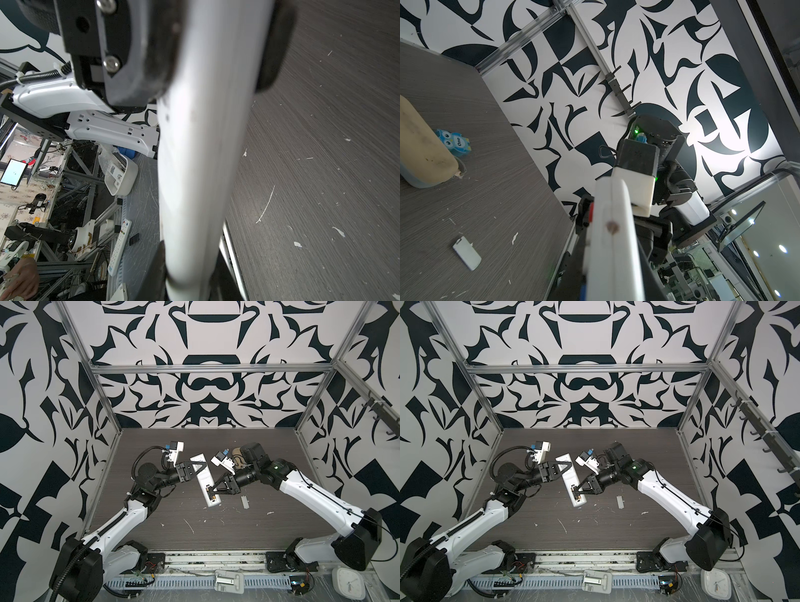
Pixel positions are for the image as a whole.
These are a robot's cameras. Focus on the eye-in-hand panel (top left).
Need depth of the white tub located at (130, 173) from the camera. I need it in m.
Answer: 0.72 meters.
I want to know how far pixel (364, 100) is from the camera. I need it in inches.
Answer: 12 inches.
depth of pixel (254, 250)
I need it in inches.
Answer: 13 inches.
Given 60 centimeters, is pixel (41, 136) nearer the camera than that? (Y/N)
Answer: Y.
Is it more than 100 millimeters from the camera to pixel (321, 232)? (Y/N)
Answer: Y.
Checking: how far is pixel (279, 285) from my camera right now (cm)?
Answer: 29 centimeters.
